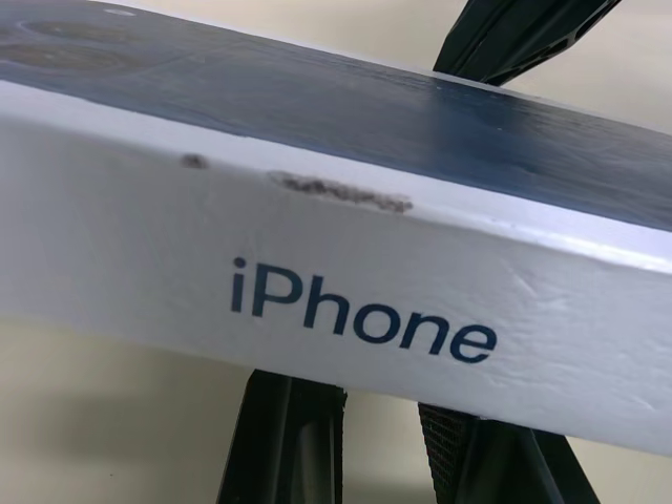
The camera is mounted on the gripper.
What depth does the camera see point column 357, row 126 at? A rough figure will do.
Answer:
63mm
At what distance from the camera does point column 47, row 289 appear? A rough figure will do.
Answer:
57mm
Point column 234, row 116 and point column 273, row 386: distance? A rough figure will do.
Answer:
41mm
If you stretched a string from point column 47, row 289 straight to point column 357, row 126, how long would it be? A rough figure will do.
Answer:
50mm
